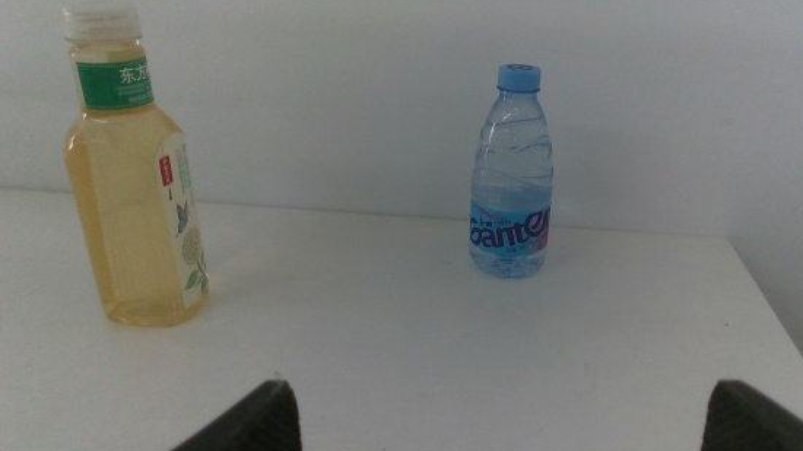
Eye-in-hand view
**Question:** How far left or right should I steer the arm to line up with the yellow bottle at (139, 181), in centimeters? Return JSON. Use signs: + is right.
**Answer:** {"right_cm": -20.7}

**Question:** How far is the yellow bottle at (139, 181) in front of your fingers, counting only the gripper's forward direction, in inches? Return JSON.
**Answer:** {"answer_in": 11.5}

